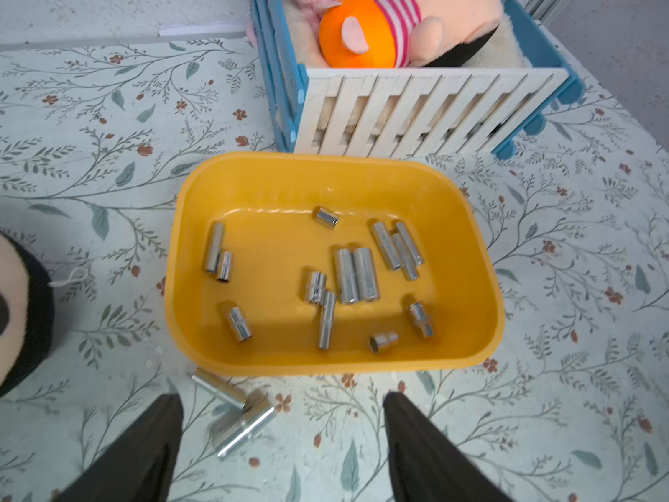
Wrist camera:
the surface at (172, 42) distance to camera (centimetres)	34
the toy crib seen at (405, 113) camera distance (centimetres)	29
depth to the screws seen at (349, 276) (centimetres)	26
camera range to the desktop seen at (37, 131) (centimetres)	24
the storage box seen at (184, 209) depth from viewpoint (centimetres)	20
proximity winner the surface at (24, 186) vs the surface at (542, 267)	surface at (24, 186)
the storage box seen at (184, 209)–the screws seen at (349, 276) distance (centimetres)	15
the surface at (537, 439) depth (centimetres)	27
